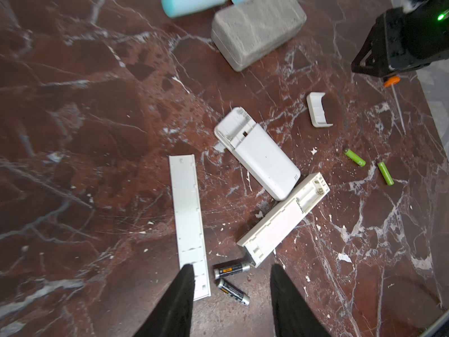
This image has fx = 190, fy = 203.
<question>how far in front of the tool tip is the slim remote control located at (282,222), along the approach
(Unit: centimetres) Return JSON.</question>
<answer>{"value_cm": 12.1}</answer>
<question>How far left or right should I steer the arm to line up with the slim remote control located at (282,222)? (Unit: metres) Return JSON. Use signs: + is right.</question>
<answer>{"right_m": 0.064}</answer>
